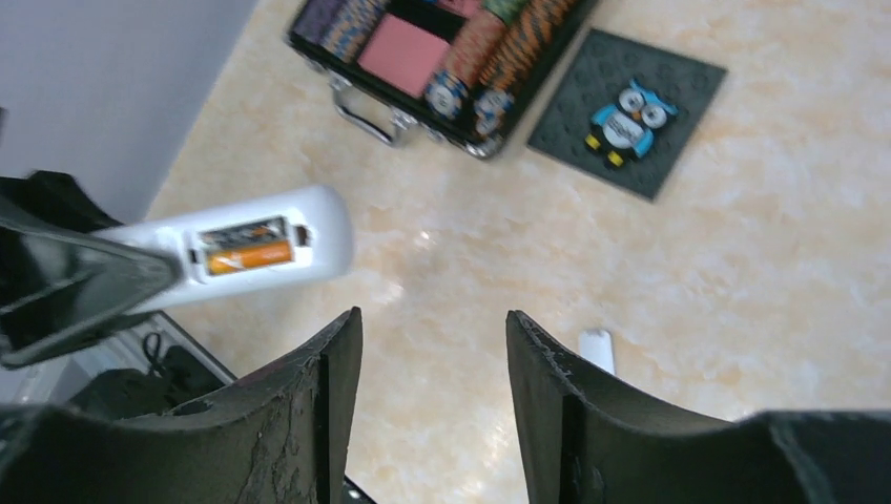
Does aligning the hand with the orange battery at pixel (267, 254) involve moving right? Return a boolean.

false

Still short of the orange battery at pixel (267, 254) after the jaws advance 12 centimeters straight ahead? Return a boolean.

false

